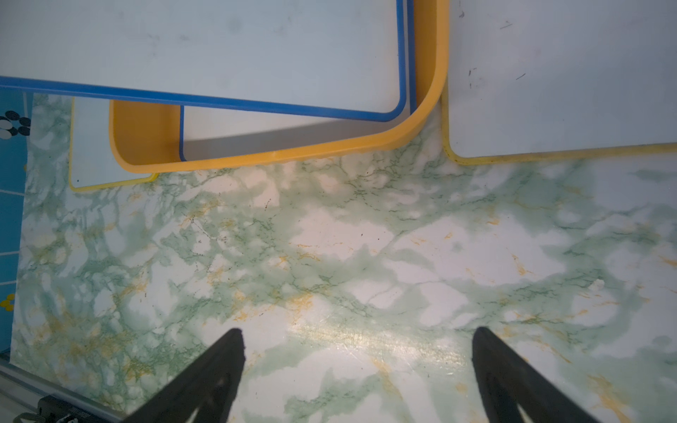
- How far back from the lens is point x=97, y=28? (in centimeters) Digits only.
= 14.4
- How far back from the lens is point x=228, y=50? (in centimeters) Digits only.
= 15.0
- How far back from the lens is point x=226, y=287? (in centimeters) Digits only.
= 27.8
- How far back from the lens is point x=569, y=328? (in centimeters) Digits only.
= 18.5
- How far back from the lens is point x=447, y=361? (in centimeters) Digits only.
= 20.8
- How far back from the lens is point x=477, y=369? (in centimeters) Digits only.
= 8.7
